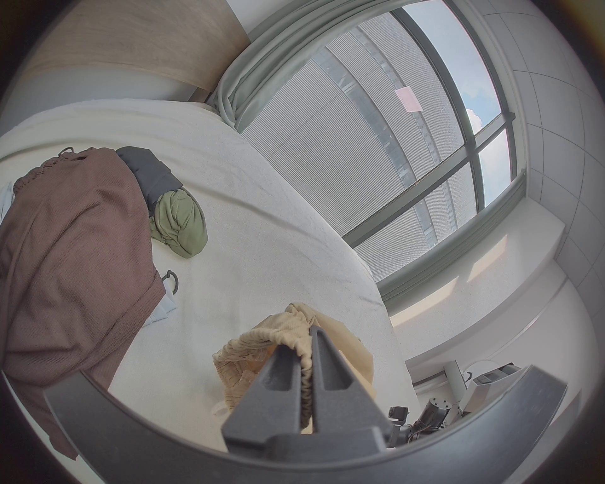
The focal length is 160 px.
Input: Depth reading at the surface at (440, 162)?
Output: 1159 millimetres
Input: hey which is further back, the surface at (174, 223) or the surface at (373, 304)
Output: The surface at (373, 304)
Input: The surface at (200, 192) to the surface at (373, 304), how far?
Output: 1084 millimetres
